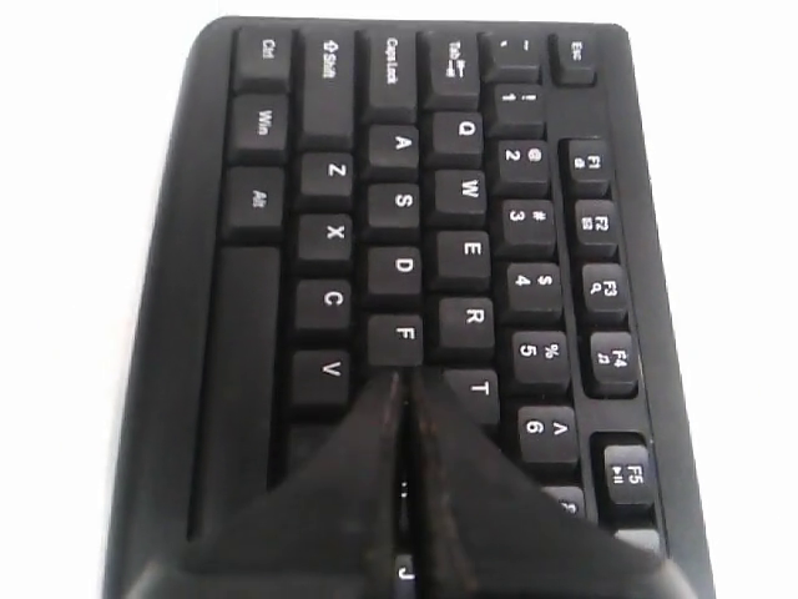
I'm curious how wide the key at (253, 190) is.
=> Approx. 0.017 meters
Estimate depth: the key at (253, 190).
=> Approx. 0.172 meters
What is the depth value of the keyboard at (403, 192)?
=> Approx. 0.173 meters
